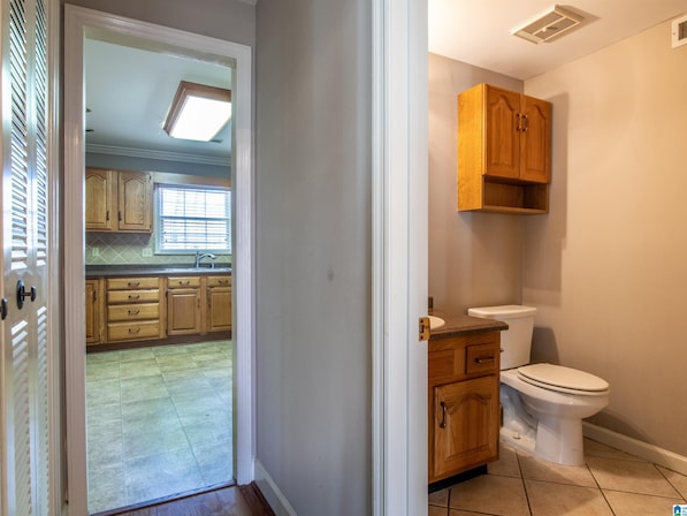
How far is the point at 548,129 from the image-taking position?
2800 mm

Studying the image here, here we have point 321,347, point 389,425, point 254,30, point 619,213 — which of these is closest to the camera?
point 389,425

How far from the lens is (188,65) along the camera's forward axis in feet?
9.14

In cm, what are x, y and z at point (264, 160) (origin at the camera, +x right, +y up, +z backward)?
(-40, 49, -191)

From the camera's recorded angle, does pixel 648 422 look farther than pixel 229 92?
No

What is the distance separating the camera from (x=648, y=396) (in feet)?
7.62

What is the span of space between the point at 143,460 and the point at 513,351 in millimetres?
2356

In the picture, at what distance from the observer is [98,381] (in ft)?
11.4

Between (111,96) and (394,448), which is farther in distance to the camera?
(111,96)

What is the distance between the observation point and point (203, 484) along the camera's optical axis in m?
1.96

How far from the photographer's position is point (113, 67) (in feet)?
9.16

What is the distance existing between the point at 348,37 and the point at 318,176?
0.45 m

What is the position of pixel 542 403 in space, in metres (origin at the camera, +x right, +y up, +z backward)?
(1.13, -0.83, -2.21)

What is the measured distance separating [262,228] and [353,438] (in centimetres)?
111

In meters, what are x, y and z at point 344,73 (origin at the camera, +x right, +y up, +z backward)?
(0.00, 0.59, -1.22)

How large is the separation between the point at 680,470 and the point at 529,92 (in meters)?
2.60

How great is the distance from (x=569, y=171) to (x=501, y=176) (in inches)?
21.9

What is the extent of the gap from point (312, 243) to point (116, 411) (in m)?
2.43

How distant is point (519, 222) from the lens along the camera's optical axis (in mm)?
2986

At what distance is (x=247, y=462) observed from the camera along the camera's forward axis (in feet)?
6.53

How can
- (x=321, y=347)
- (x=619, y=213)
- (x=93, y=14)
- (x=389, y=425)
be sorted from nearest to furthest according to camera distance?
(x=389, y=425), (x=321, y=347), (x=93, y=14), (x=619, y=213)

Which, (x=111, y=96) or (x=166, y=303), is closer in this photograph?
(x=111, y=96)

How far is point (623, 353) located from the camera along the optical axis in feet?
8.02
